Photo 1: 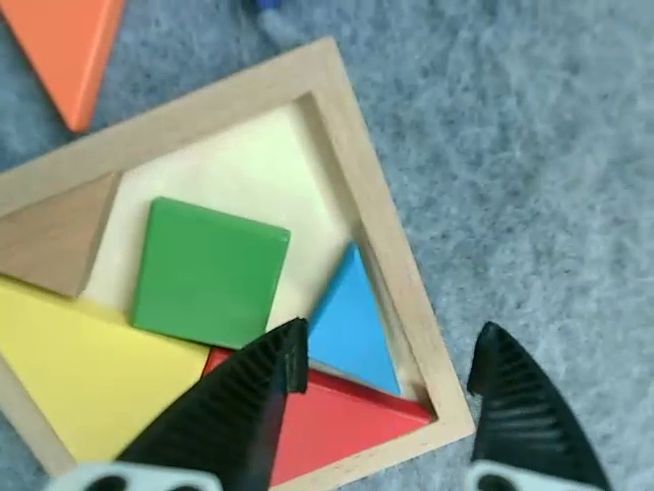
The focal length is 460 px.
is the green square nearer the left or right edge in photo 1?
left

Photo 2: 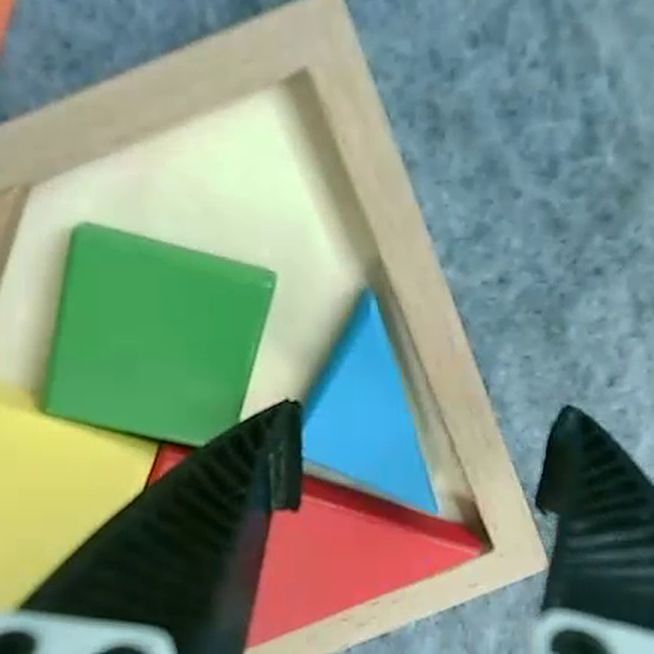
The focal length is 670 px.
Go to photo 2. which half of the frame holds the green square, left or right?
left

